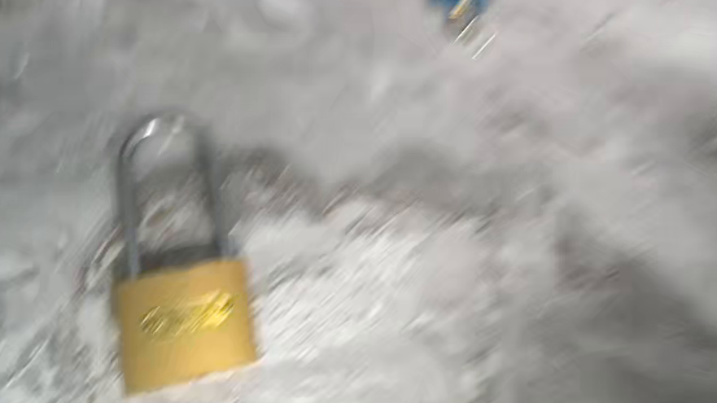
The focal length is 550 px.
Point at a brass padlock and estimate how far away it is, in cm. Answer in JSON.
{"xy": [182, 309], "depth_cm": 24.0}
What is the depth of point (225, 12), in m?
0.303
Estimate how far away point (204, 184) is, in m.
0.273
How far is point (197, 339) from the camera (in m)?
0.239
